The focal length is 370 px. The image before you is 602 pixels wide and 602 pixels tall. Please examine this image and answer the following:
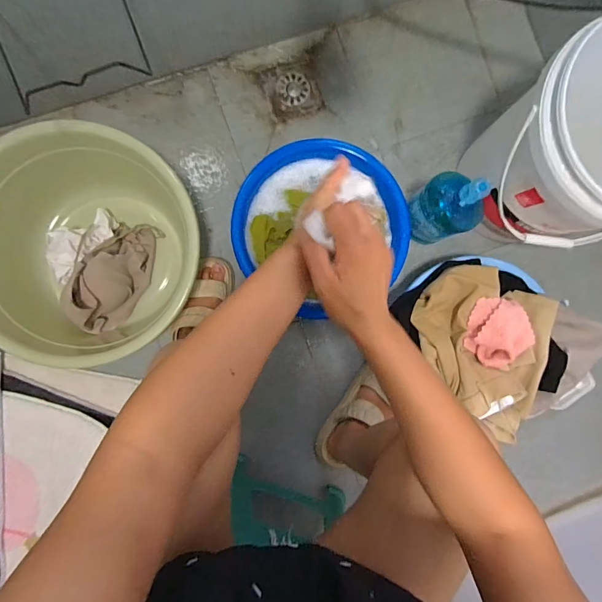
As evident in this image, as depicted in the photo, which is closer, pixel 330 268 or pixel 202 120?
pixel 330 268

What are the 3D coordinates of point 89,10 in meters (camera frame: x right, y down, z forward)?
(-0.309, -0.425, 0.548)

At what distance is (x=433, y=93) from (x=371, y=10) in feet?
0.699

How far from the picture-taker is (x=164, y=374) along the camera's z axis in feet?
0.956

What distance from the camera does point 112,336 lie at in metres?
0.724

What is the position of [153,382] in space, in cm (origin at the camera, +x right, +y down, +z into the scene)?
(-11.3, 6.2, 28.7)

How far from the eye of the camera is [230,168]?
78.2 cm

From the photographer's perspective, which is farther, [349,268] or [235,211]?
[235,211]

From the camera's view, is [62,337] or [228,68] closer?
[62,337]

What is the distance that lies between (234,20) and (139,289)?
0.529 meters

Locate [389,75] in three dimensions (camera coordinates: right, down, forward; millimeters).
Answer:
(191, -485, 806)

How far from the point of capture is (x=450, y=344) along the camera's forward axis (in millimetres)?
675

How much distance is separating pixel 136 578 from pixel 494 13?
3.628 ft

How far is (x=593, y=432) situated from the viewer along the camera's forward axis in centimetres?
86.6

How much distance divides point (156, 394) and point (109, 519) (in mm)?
87

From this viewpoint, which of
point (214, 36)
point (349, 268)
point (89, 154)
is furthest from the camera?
point (89, 154)

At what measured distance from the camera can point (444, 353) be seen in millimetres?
673

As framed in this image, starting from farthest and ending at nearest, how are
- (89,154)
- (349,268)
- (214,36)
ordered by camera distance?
(89,154), (214,36), (349,268)

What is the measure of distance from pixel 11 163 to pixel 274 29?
21.01 inches

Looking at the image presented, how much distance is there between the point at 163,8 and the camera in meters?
0.583

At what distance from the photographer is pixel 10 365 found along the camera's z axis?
2.349 ft

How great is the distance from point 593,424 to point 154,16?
3.929 feet

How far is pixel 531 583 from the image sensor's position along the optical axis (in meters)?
0.265
